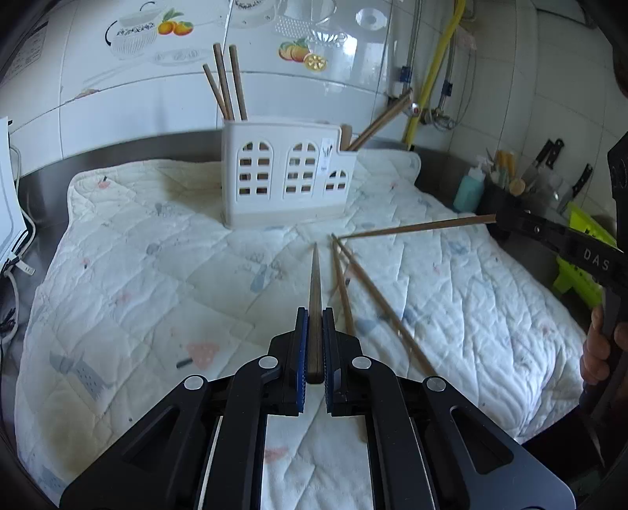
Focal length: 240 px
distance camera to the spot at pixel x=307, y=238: 0.317 m.
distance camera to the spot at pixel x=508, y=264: 0.350 m.
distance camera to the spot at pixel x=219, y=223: 0.315 m.
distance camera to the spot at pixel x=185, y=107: 0.315 m.
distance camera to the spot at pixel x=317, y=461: 0.112 m.
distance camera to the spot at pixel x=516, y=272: 0.330 m.
